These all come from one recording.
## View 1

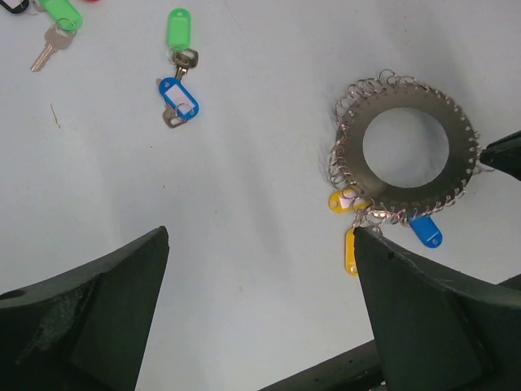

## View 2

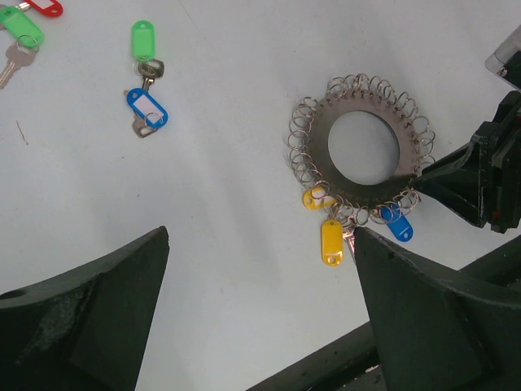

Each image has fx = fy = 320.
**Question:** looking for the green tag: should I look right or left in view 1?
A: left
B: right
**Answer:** A

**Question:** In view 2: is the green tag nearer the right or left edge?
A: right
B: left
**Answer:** B

